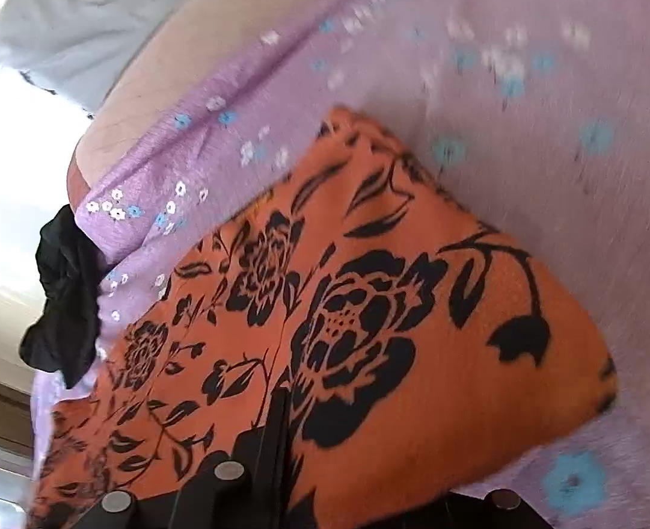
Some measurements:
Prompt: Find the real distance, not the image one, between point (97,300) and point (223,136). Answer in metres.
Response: About 0.330 m.

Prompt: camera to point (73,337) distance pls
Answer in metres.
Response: Approximately 0.501 m.

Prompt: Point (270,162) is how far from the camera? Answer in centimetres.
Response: 35.0 cm from the camera.

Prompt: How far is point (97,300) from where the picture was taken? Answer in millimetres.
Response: That's 520 mm.

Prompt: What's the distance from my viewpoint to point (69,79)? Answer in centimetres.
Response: The depth is 50.1 cm.

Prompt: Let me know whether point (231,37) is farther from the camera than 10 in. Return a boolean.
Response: true

